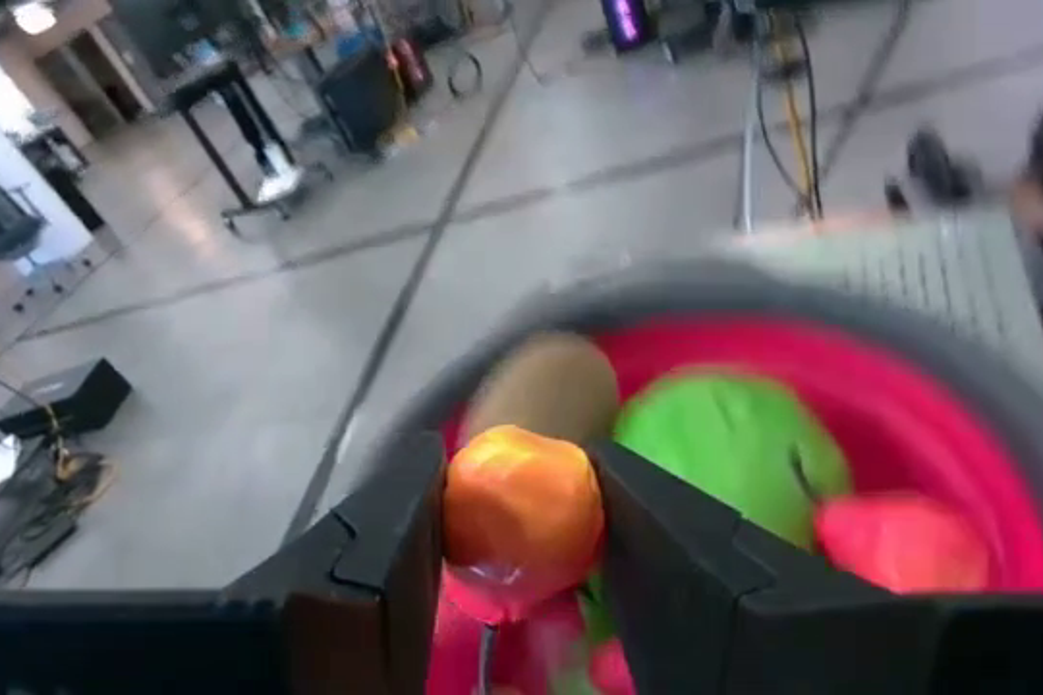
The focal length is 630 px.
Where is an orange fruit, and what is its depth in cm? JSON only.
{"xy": [520, 512], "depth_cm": 8.9}
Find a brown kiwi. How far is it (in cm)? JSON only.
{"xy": [545, 392], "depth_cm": 21.6}
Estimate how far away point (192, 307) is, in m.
3.350
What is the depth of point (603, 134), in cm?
291.7
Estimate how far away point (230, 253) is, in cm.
373.9
